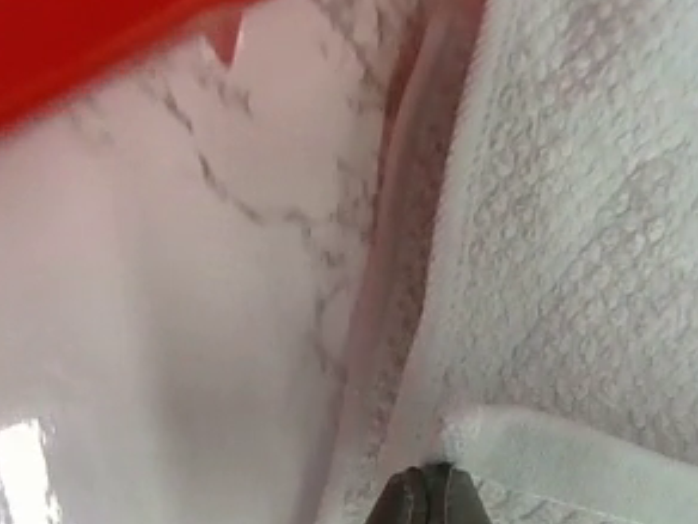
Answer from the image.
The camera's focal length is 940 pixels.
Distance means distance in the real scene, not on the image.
Euclidean the spot at (68, 156)–the spot at (99, 209): 1.1 cm
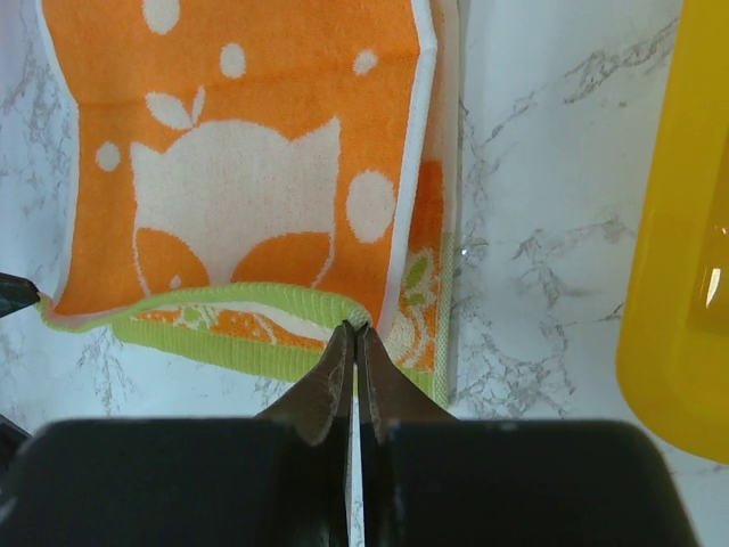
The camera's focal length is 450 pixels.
Euclidean the spot at (316, 141)–the spot at (117, 75): 14.4 cm
